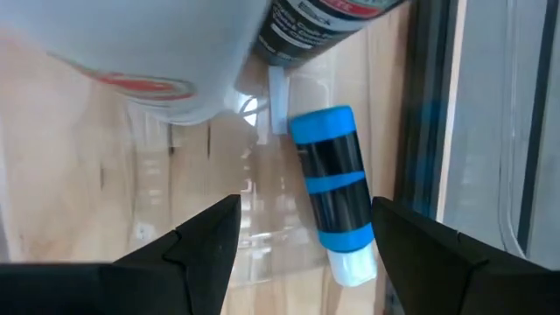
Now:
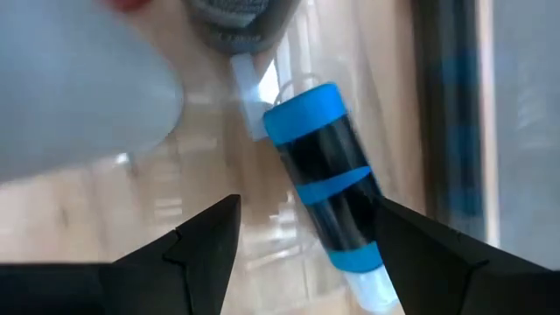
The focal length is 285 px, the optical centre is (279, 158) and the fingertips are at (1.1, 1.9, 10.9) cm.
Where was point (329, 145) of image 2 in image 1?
[340, 151]
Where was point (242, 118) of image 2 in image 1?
[268, 116]
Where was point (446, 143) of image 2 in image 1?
[416, 166]
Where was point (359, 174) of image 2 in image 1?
[358, 176]
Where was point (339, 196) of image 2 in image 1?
[339, 190]
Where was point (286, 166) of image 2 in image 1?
[301, 161]
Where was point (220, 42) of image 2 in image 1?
[269, 55]
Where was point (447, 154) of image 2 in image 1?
[415, 175]
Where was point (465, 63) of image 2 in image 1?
[437, 112]
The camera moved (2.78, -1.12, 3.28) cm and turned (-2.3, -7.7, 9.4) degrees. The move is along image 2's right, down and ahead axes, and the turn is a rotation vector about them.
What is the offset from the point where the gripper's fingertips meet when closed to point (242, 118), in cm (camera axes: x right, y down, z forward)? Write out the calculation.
In image 1: (268, 116)
Lens distortion: small
With the camera's turn undone = (268, 116) rotated by (2.3, 7.7, -9.4) degrees = (299, 103)
Parallax in x = 299 - 242 = 57 px
Pixels from centre = 299 - 279 = 20 px
Depth = (focal length * move right - pixels from centre * move ahead) / parallax = (285 * 2.78 - 20 * 3.28) / 57 = (792.3 - 65.6) / 57 = 726.7 / 57 = 12.7 cm
Right of the camera = (x - centre x) * depth / focal length = (242 - 279) * 12.7 / 285 = -1.6 cm
Down from the camera = (y - centre y) * depth / focal length = (118 - 158) * 12.7 / 285 = -1.8 cm
From the fingertips = (right, down, depth) - fingertips = (-1.6, -1.8, 12.7) - (1.1, 1.9, 10.9) = (-2.7, -3.7, 1.8) cm
Between the fingers? no
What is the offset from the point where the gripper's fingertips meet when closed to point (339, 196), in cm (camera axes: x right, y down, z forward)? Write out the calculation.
In image 1: (339, 190)
Lens distortion: small
With the camera's turn undone = (339, 190) rotated by (2.3, 7.7, -9.4) degrees = (384, 166)
Parallax in x = 384 - 339 = 45 px
Pixels from centre = 384 - 279 = 105 px
Depth = (focal length * move right - pixels from centre * move ahead) / parallax = (285 * 2.78 - 105 * 3.28) / 45 = (792.3 - 344.4) / 45 = 447.9 / 45 = 10.0 cm
Right of the camera = (x - centre x) * depth / focal length = (339 - 279) * 10.0 / 285 = 2.1 cm
Down from the camera = (y - centre y) * depth / focal length = (196 - 158) * 10.0 / 285 = 1.3 cm
From the fingertips = (right, down, depth) - fingertips = (2.1, 1.3, 10.0) - (1.1, 1.9, 10.9) = (1.0, -0.6, -0.9) cm
Between the fingers? yes
